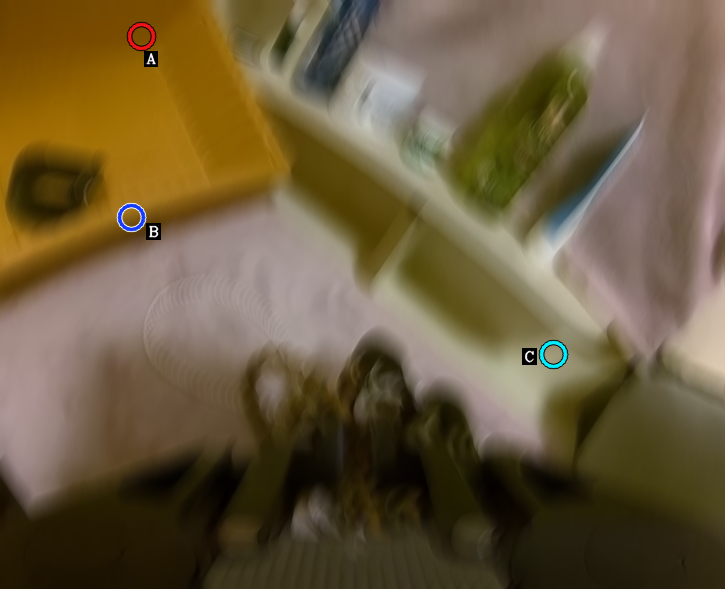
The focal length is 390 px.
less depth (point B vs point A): Point B
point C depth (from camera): 0.346 meters
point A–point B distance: 0.227 meters
